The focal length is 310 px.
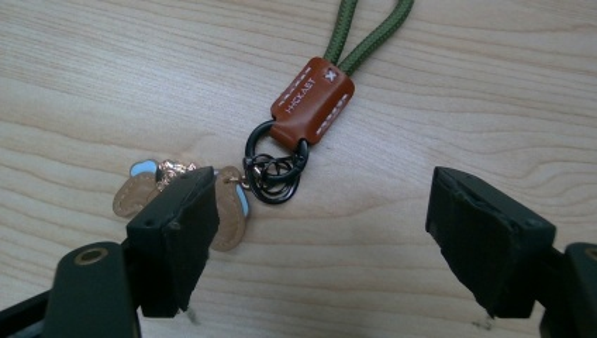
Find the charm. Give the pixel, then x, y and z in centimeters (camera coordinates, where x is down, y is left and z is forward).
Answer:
(137, 192), at (1.0, 6.9, 13.1)

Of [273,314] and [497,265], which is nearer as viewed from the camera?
[497,265]

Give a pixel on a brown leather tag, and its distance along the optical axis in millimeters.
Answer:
[313,100], 127 millimeters

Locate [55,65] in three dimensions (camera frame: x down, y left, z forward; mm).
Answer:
(-48, 112, 140)

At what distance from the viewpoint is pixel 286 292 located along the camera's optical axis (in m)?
0.132

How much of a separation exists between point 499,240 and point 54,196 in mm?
167

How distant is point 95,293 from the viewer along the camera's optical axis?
2.11 inches

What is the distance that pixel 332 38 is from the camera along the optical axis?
13.5 centimetres

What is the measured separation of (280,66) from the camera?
14.1cm

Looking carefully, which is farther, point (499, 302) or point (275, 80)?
point (275, 80)

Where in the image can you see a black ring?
(276,171)

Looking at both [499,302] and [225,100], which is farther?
[225,100]

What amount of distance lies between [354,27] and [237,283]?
0.128 m

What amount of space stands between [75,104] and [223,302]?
111mm

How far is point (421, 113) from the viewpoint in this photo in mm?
140

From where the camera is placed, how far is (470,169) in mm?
138

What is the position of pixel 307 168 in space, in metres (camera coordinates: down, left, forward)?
(0.000, -0.004, 0.137)

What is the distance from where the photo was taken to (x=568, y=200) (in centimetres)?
13.7

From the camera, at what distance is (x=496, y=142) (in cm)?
13.9

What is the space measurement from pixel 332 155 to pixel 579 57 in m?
0.126
